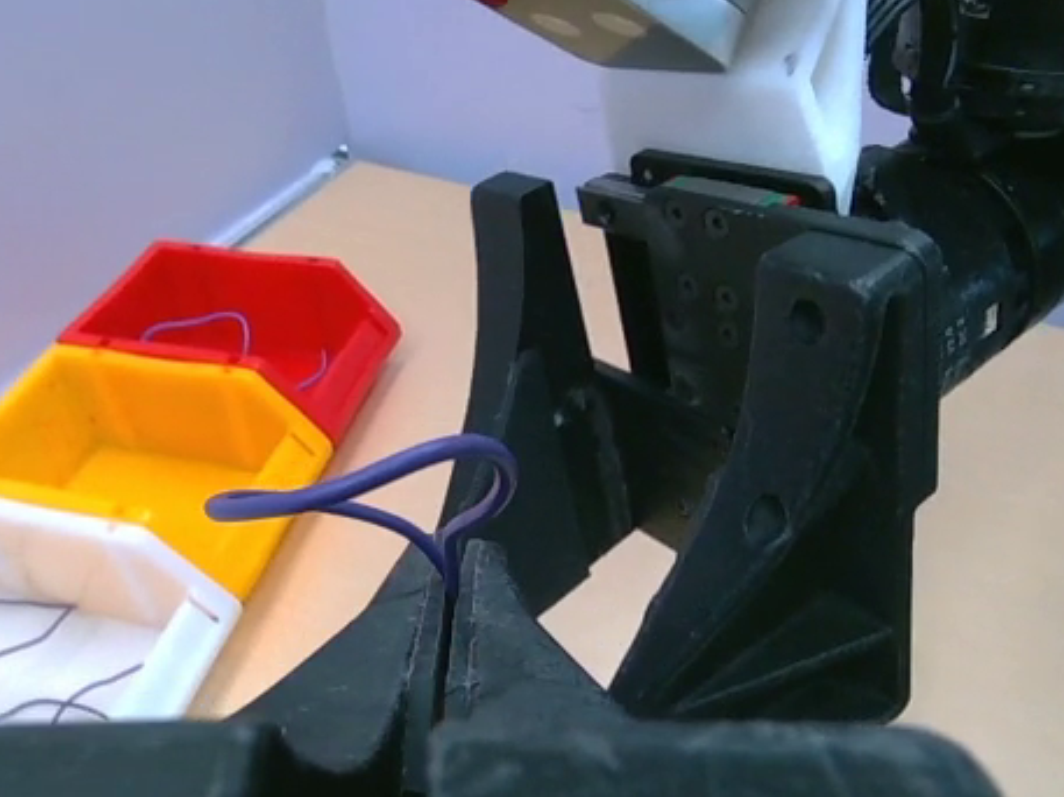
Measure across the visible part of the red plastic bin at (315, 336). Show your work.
Actual span ≈ 18.3 cm
Edges: (125, 274), (380, 368)
Span in the image = √((380 − 125)² + (368 − 274)²) = 272 px
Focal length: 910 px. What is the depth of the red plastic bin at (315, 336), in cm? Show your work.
Depth = focal length × actual span ÷ span in the image = 910 × 18.3 ÷ 272 = 61.2 cm
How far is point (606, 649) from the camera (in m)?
0.48
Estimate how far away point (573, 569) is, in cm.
23.0
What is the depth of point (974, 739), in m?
0.43
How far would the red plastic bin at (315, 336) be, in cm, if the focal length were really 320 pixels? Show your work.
Depth = focal length × actual span ÷ span in the image = 320 × 18.3 ÷ 272 = 21.5 cm
